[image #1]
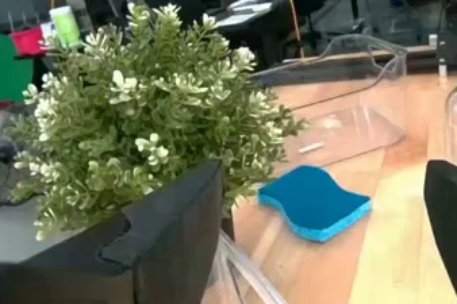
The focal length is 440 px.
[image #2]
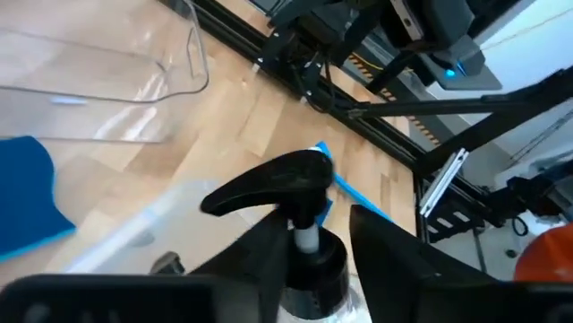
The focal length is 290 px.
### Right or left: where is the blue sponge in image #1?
right

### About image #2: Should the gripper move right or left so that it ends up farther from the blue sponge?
right

